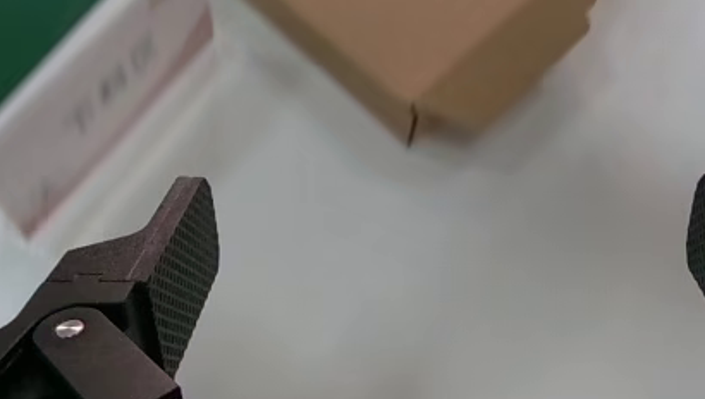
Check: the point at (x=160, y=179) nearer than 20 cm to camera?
No

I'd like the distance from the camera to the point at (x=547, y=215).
52.5 cm

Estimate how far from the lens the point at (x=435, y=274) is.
50.5 cm

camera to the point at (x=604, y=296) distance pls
50.1 cm

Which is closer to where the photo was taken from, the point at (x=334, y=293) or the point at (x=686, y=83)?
The point at (x=334, y=293)

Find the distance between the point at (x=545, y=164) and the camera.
54.3 cm

